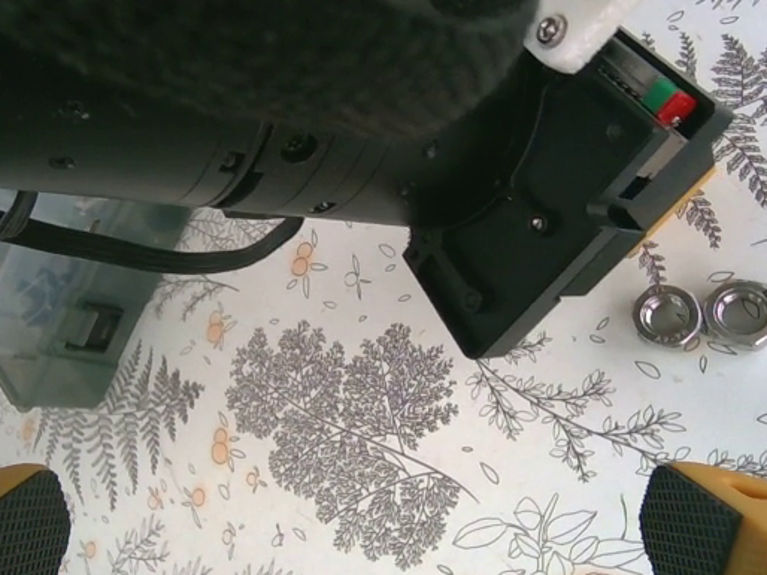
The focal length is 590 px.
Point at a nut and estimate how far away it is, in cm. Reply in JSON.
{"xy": [760, 323], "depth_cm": 16.3}
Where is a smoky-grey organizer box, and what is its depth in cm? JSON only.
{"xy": [11, 302], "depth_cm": 34.1}
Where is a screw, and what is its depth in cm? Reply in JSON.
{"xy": [551, 32], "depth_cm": 10.6}
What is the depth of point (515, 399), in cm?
20.5
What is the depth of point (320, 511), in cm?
23.9
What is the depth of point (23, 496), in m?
0.08
